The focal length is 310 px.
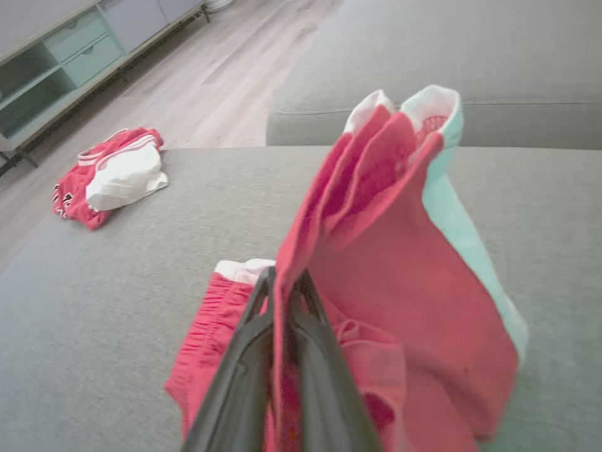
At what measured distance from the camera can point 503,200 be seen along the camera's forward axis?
243 millimetres

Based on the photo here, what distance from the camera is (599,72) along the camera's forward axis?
0.378 metres

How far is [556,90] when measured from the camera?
383 millimetres

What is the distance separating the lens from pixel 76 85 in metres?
1.873

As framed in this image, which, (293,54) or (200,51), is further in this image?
(200,51)

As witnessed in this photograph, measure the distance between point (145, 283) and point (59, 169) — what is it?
5.876 ft

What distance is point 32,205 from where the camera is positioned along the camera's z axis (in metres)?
1.404

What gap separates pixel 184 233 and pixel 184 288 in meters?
0.075

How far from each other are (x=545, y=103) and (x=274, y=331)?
0.460 metres

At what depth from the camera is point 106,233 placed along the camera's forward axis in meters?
0.364

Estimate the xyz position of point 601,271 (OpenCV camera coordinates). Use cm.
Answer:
(17.7, 2.7, 18.5)

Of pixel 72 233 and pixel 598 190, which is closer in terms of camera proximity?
pixel 598 190

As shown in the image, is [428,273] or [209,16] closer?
[428,273]

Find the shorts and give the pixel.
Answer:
[392, 250]

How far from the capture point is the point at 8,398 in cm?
24.5

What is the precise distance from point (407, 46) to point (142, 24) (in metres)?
2.461

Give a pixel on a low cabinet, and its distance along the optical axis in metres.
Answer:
[22,81], 1.734 metres

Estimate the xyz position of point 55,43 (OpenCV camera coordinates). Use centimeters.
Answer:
(-143.2, -107.0, 174.3)

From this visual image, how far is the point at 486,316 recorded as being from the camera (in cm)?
12.7
